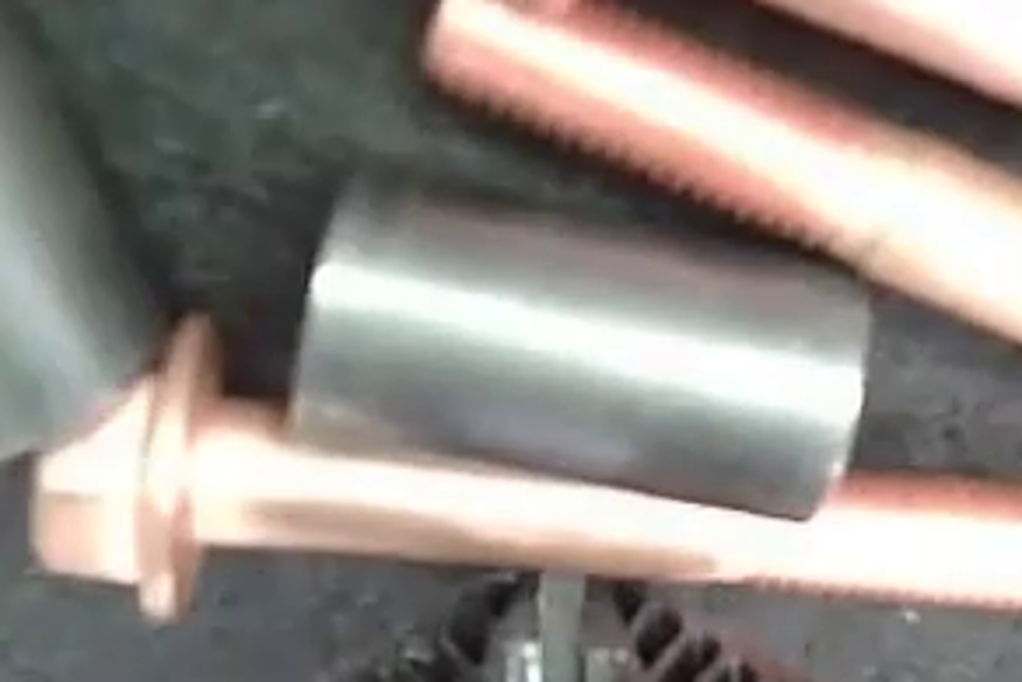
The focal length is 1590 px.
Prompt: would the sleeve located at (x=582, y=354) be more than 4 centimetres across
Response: no

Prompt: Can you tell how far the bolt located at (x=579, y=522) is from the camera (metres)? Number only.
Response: 0.120

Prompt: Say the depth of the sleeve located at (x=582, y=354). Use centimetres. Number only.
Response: 11.0

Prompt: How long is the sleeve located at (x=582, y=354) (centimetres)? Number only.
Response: 3.9

